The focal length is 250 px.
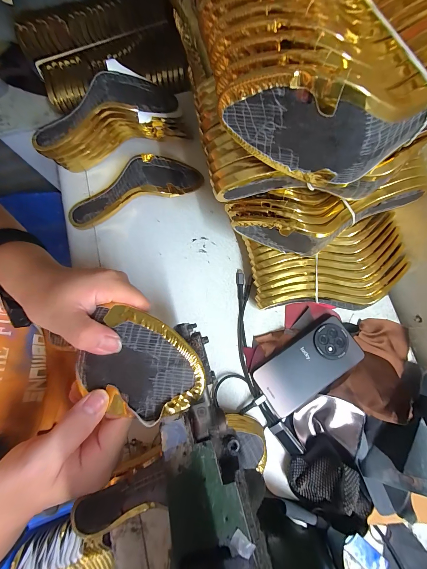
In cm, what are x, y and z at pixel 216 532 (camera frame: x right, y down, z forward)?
(0.4, 19.4, 20.0)

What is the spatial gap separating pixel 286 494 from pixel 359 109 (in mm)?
445

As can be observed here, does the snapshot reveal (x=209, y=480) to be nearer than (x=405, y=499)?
Yes

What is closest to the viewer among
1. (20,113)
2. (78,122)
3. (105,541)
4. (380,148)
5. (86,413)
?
(380,148)

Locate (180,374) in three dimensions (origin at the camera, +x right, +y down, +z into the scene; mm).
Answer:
(-28, 76, 216)

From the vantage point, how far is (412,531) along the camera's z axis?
34.9 centimetres

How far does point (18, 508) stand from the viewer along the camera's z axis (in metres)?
0.192

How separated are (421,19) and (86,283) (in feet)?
1.101

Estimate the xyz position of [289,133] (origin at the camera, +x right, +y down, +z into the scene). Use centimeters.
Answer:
(5.8, -11.4, 17.9)

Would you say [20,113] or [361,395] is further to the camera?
[20,113]

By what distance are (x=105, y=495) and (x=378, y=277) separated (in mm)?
447

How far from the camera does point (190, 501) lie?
0.203 m

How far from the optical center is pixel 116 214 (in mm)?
458

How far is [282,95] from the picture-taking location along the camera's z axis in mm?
155

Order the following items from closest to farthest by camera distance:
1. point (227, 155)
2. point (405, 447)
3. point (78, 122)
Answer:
point (227, 155) → point (405, 447) → point (78, 122)

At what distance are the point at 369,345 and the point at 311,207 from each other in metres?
0.243

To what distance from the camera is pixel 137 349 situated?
22.0 cm

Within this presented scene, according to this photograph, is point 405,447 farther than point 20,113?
No

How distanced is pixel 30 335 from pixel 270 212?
35.3cm

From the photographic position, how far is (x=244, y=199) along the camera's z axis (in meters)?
0.306

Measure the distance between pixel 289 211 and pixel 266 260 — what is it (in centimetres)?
10.5

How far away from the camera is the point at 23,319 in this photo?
0.997 feet

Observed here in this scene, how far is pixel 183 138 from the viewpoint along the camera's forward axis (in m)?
0.457
